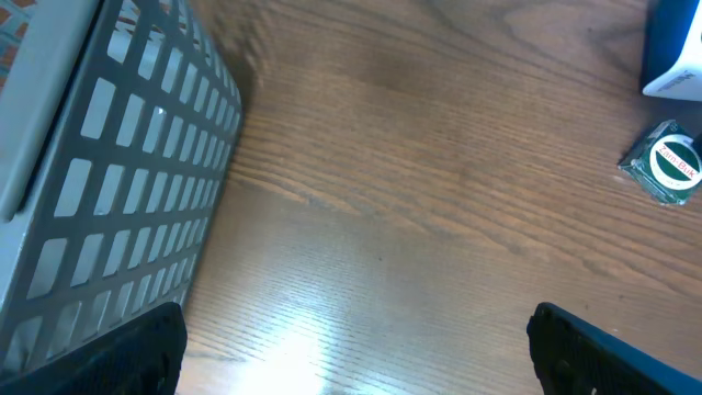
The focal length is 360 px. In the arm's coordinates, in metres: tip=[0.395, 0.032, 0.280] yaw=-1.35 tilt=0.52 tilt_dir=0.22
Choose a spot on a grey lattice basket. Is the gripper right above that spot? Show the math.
Grey lattice basket: at (121, 100)
Where the gripper would land: (351, 247)
Gap right in the picture ≈ -0.111 m
Gap up in the picture ≈ 0.085 m
Picture right, in the arm's axes = (cos(yaw), sin(yaw)) = (cos(-1.35), sin(-1.35)) = (0.219, -0.976)
Picture up, in the arm's axes = (-sin(yaw), cos(yaw)) = (0.976, 0.219)
Move = gap right * picture right + gap up * picture up = -0.111 * (0.219, -0.976) + 0.085 * (0.976, 0.219) = (0.059, 0.127) m
Goal = tip + move = (0.395, 0.032) + (0.059, 0.127) = (0.454, 0.159) m
Length of the move = sqrt(0.059^2 + 0.127^2) = 0.140 m
Lined up (within 0.02 m)? 0.140 >= 0.02, so no
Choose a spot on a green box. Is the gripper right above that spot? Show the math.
Green box: at (661, 164)
Where the gripper would land: (351, 247)
Gap right in the picture ≈ 0.319 m
Gap up in the picture ≈ 0.088 m
Picture right, in the arm's axes = (cos(yaw), sin(yaw)) = (cos(-1.35), sin(-1.35)) = (0.219, -0.976)
Picture up, in the arm's axes = (-sin(yaw), cos(yaw)) = (0.976, 0.219)
Move = gap right * picture right + gap up * picture up = 0.319 * (0.219, -0.976) + 0.088 * (0.976, 0.219) = (0.156, -0.292) m
Goal = tip + move = (0.395, 0.032) + (0.156, -0.292) = (0.551, -0.260) m
Length of the move = sqrt(0.156^2 + (-0.292)^2) = 0.331 m
Lined up (within 0.02 m)? 0.331 >= 0.02, so no
